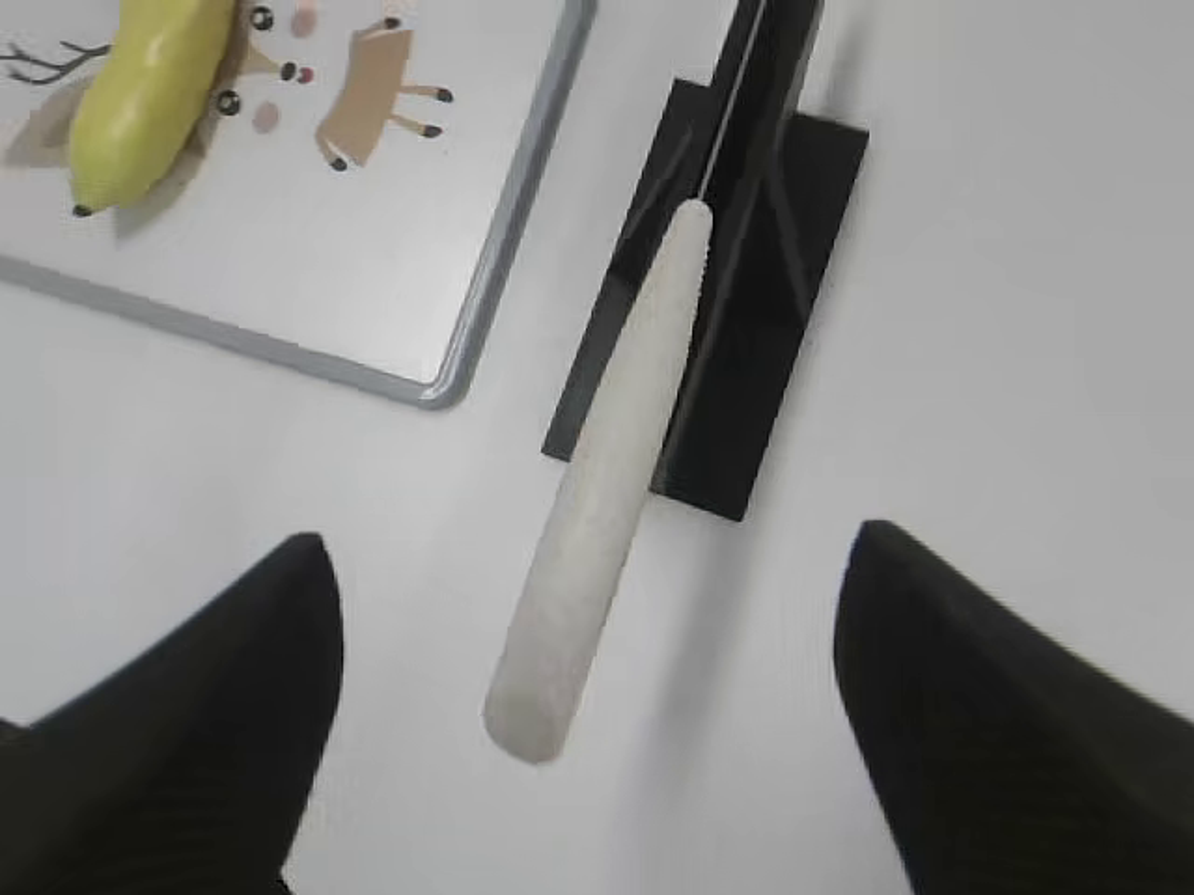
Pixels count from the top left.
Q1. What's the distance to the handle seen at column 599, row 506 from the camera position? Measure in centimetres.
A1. 19.6 centimetres

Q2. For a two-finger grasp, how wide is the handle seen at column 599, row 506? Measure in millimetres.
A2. 19 millimetres

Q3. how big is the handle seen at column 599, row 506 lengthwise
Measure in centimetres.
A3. 13.0 centimetres

